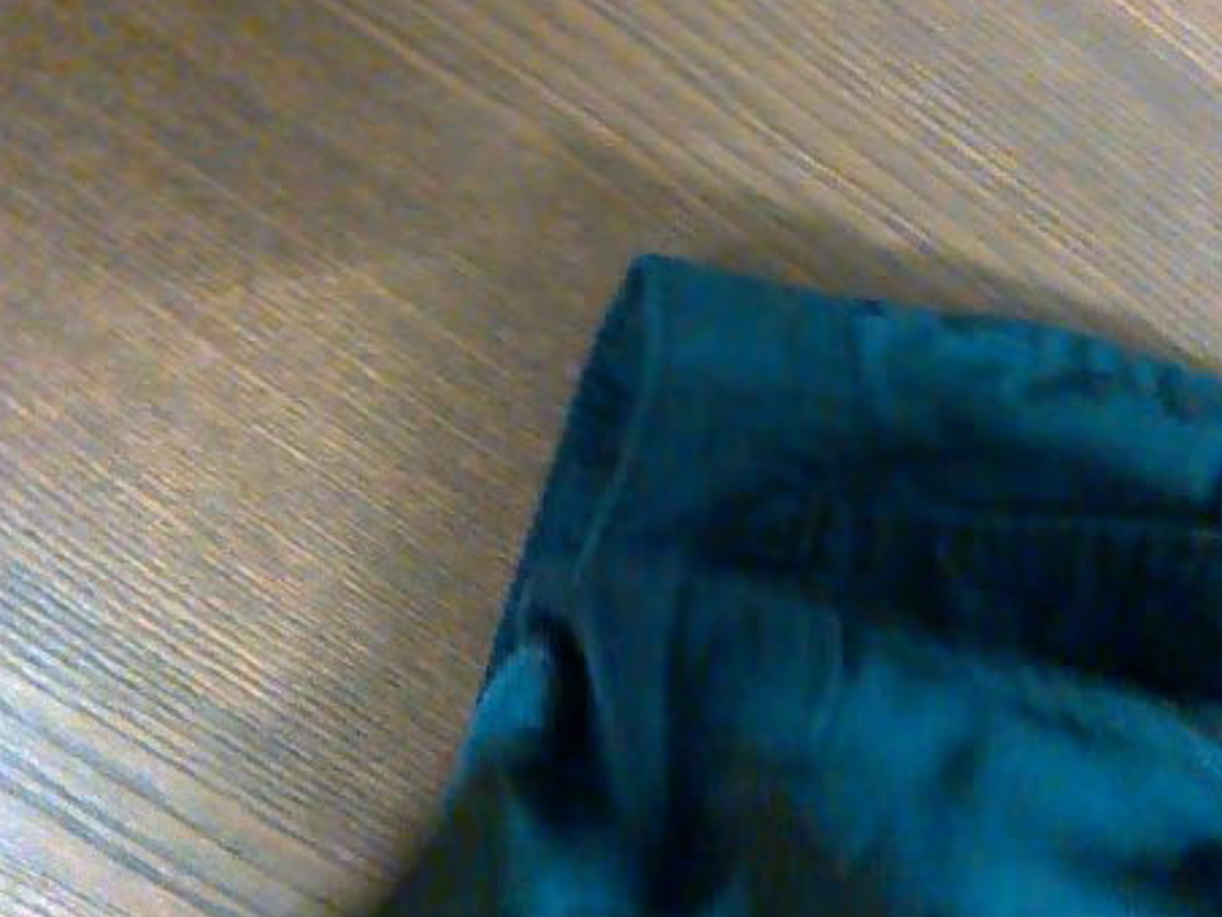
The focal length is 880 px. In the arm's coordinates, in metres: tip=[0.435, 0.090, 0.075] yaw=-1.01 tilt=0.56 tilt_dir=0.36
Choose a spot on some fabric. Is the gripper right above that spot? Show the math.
Fabric: pixel (996, 639)
Spot straight below the gripper: (576, 669)
Gap right in the picture ≈ 0.090 m
Gap up in the picture ≈ 0.004 m
Picture right, in the arm's axes = (cos(yaw), sin(yaw)) = (cos(-1.01), sin(-1.01)) = (0.532, -0.847)
Picture up, in the arm's axes = (-sin(yaw), cos(yaw)) = (0.847, 0.532)
Move = gap right × picture right + gap up × picture up = 0.090 × (0.532, -0.847) + 0.004 × (0.847, 0.532) = (0.051, -0.074) m
Goal = tip + move = (0.435, 0.090) + (0.051, -0.074) = (0.486, 0.016) m
Length of the move = √(0.051² + (-0.074)²) = 0.090 m
Lined up (within 0.02 m)? 0.090 ≥ 0.02, so no
